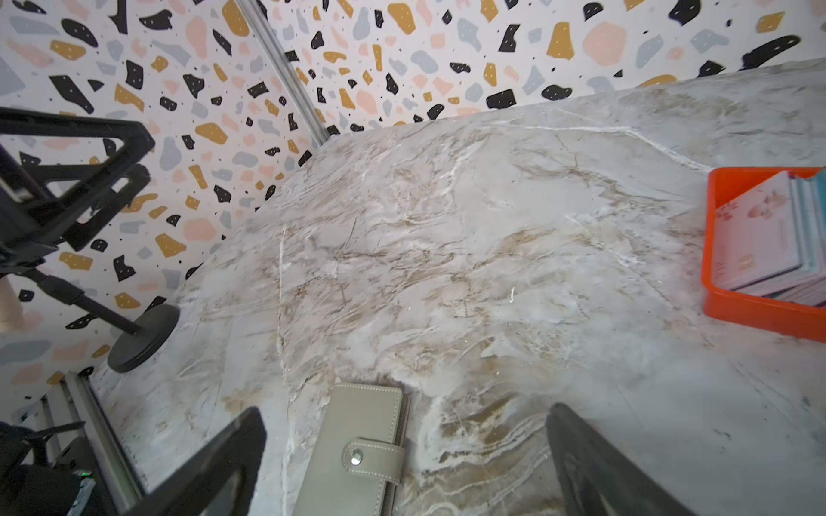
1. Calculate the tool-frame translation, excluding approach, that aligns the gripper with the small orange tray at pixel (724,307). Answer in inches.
Right by 8.8in, down by 1.3in
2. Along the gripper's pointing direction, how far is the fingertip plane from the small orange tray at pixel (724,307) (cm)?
10.1cm
